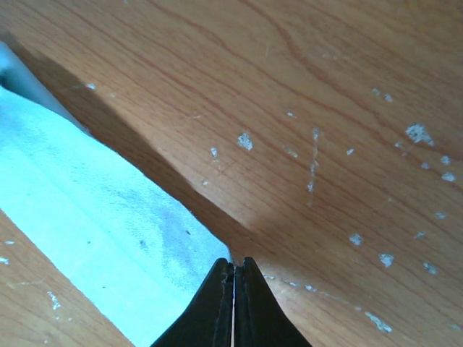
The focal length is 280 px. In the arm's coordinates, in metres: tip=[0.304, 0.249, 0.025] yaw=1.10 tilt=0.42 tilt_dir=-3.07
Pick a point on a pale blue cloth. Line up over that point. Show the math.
Pale blue cloth: at (111, 230)
Where the gripper would land: (243, 252)
Gap right in the picture: about -0.055 m
Gap up in the picture: about 0.006 m
Picture right, in the arm's axes = (cos(yaw), sin(yaw)) = (cos(1.10), sin(1.10)) = (0.454, 0.891)
Picture up, in the arm's axes = (-sin(yaw), cos(yaw)) = (-0.891, 0.454)
Move = gap right * picture right + gap up * picture up = -0.055 * (0.454, 0.891) + 0.006 * (-0.891, 0.454) = (-0.030, -0.046) m
Target = tip + move = (0.304, 0.249) + (-0.030, -0.046) = (0.274, 0.203) m
Distance to move = sqrt((-0.030)^2 + (-0.046)^2) = 0.055 m
Lined up already (within 0.02 m)? 0.055 >= 0.02, so no
